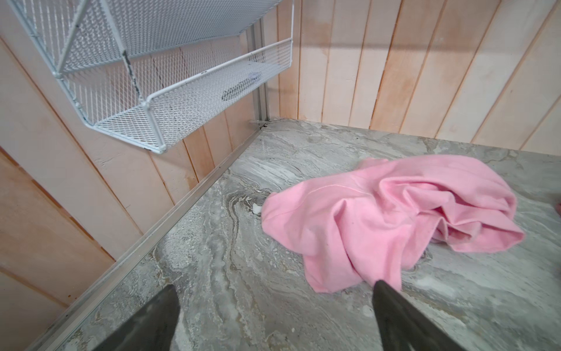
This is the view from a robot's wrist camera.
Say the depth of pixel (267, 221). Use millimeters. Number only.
269
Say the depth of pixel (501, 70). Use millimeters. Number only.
345
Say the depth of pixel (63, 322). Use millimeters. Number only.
243
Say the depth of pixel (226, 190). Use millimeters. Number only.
337
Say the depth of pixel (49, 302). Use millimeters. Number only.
239
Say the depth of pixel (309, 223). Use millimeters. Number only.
207
